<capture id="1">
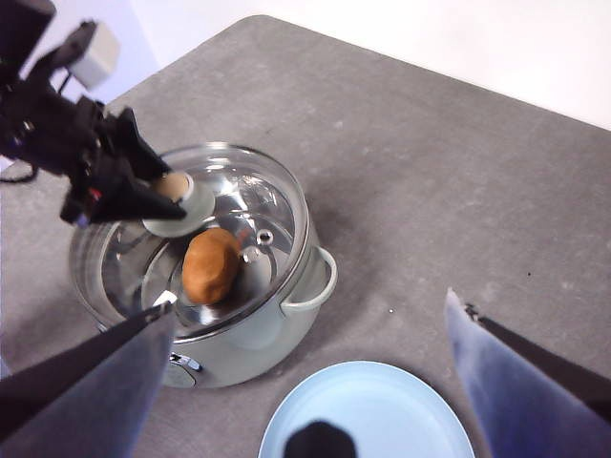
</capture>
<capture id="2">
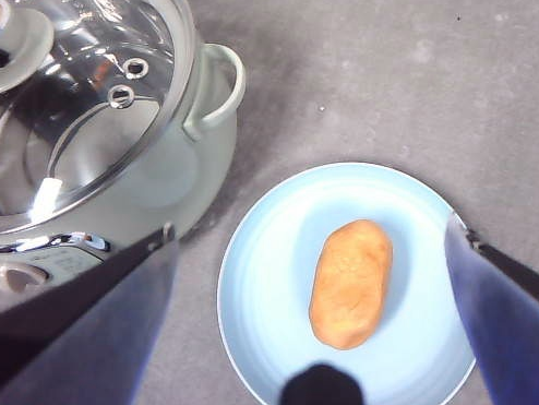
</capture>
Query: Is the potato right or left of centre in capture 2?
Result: right
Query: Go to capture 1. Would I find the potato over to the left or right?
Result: left
